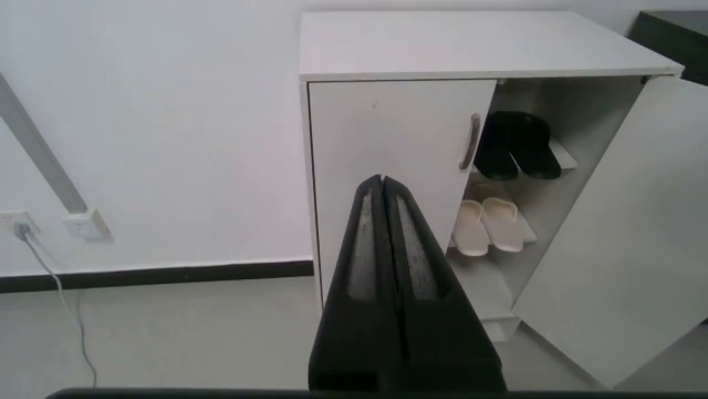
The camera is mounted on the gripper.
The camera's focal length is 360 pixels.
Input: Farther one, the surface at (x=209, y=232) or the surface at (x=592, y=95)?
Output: surface at (x=209, y=232)
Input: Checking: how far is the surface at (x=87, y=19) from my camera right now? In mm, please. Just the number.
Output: 606
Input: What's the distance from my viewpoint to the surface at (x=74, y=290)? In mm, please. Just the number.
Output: 1063
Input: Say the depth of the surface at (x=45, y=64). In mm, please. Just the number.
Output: 649
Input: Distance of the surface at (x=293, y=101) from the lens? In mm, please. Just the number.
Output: 731
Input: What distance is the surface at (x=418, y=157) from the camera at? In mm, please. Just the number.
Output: 520
